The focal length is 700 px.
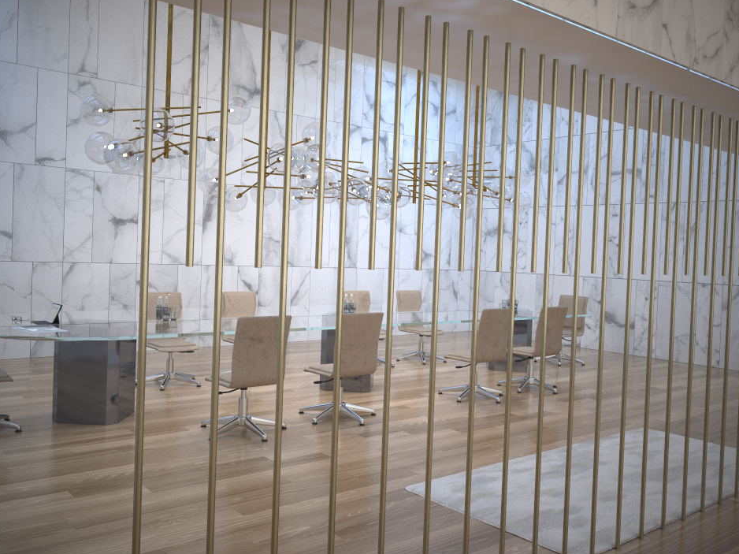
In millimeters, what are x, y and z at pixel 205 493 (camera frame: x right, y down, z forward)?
(-1018, 1341, 4332)

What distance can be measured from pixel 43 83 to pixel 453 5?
7.86 meters

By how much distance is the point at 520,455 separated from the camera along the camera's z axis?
17.9 feet

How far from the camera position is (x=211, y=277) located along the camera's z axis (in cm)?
1062

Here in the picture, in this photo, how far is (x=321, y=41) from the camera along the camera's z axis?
3.22m

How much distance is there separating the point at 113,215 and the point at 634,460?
7357 millimetres

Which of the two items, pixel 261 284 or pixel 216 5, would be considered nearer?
pixel 216 5

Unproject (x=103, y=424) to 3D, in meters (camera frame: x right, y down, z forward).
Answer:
(-2.23, 1.24, 5.85)

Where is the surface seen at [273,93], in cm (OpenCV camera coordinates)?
(-154, -295, 1115)

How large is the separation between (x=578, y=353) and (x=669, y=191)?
8035 mm

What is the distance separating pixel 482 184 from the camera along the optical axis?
115 inches

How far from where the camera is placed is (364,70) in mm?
12305

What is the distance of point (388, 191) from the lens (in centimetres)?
752

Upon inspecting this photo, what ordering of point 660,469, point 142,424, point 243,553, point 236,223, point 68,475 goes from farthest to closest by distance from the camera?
point 236,223
point 660,469
point 68,475
point 243,553
point 142,424

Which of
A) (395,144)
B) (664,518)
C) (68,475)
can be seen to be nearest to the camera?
(395,144)

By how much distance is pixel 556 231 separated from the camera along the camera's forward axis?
41.8ft

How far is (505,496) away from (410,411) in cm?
371

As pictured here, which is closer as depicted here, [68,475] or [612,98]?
[612,98]

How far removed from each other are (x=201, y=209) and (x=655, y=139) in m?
7.30

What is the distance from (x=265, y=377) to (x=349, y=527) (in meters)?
1.99

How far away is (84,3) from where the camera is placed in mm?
9225

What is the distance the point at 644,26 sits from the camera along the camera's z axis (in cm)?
317

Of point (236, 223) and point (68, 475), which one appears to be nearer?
point (68, 475)
